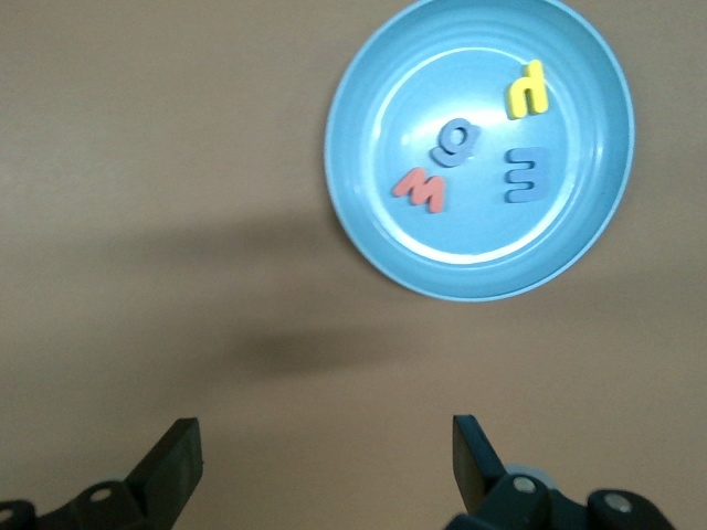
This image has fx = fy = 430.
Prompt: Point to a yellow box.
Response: I'd need a view that shows the yellow box, and this one doesn't.

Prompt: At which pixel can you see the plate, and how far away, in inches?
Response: (464,244), 12.1 inches

